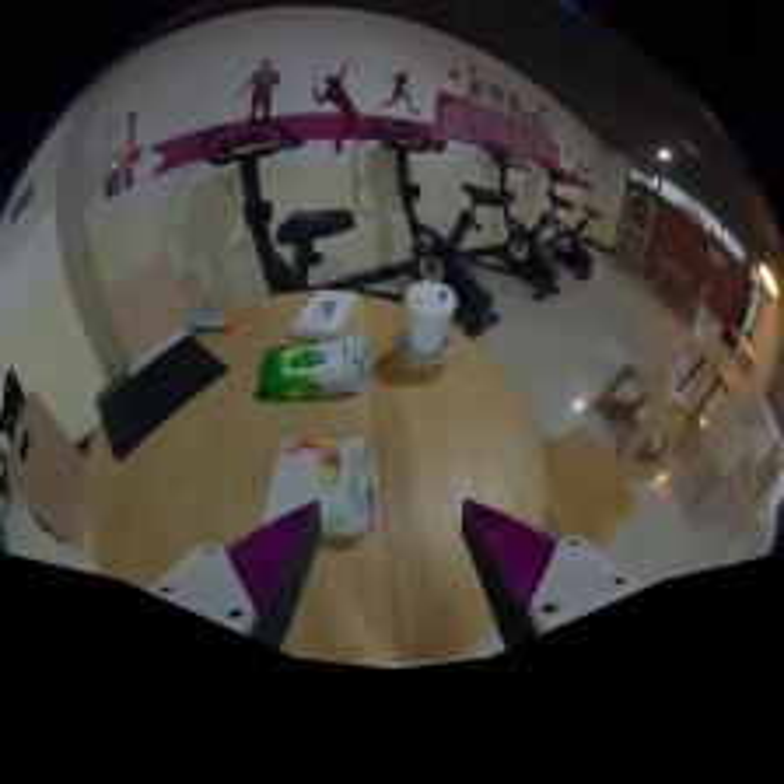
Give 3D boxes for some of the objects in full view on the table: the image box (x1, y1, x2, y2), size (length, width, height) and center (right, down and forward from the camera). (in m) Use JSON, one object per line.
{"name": "green wet wipes pack", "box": [256, 336, 368, 399], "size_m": [0.200, 0.110, 0.046], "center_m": [-0.146, -0.038, 0.545]}

